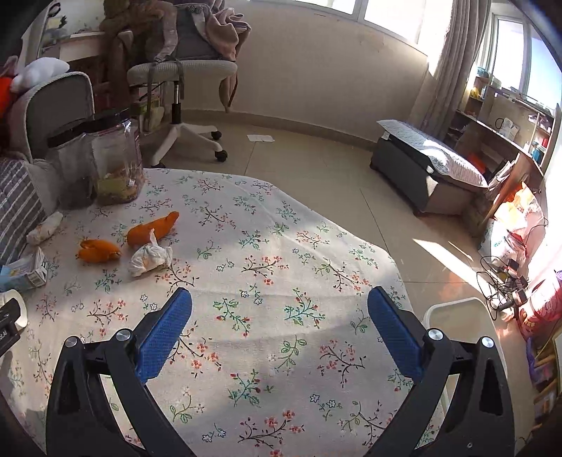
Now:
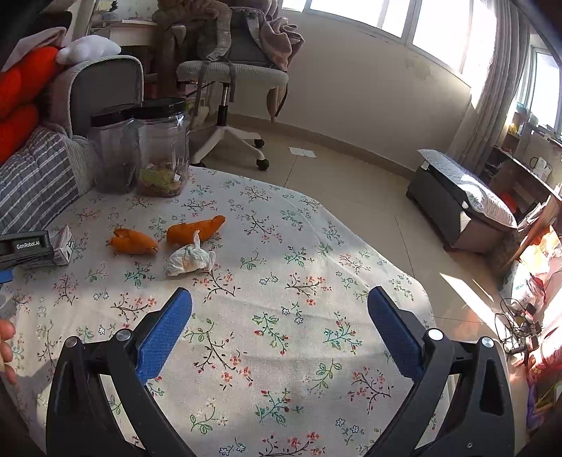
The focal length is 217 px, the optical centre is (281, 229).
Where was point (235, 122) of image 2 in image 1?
[190, 118]
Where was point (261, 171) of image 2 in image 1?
[220, 162]
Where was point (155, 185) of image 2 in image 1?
[112, 193]
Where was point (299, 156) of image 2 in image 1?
[257, 142]
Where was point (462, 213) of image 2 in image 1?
[428, 177]
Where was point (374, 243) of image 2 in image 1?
[337, 217]
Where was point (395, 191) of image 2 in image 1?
[357, 164]
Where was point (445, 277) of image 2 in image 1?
[419, 242]
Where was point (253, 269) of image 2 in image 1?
[209, 258]
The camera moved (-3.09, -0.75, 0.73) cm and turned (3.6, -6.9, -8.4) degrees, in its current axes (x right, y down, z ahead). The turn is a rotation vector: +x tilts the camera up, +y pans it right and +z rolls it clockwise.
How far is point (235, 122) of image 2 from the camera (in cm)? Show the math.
Match in image 1: (190, 118)
Lens distortion: too large to triangulate
Depth by eye ~ 162.9 cm
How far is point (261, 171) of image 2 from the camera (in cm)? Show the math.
Match in image 1: (220, 162)
Lens distortion: small
With the camera's turn undone = (220, 162) rotated by (-3.6, 6.9, 8.4) degrees = (257, 172)
Parallax in x = 257 - 261 = -4 px, too small to triangulate
Depth by eye ~ 107.1 cm
